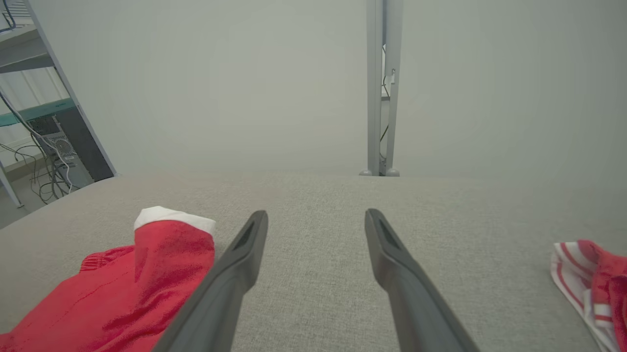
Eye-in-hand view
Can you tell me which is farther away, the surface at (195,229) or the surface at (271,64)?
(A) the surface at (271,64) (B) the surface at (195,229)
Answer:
A
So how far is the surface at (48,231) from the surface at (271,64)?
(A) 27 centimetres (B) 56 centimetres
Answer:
B
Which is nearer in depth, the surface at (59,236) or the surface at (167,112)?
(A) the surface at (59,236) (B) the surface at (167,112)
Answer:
A
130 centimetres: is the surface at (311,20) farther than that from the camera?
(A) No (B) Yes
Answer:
A
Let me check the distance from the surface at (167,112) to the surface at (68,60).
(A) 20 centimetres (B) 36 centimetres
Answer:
B
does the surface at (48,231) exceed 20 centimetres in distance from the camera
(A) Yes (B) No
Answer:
A
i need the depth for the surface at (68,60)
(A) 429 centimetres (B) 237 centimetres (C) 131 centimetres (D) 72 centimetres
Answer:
D
